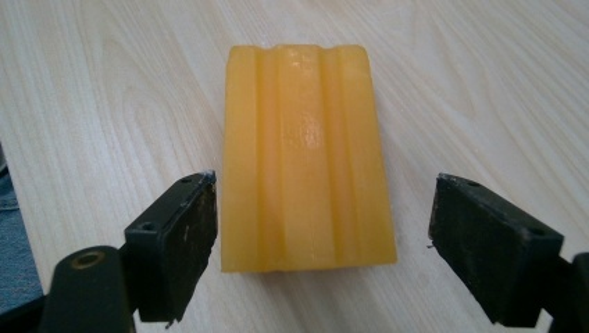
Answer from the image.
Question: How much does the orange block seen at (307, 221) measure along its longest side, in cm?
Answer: 10.4 cm.

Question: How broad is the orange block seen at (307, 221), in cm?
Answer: 6.9 cm.

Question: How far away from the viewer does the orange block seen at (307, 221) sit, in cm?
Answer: 12.6 cm.

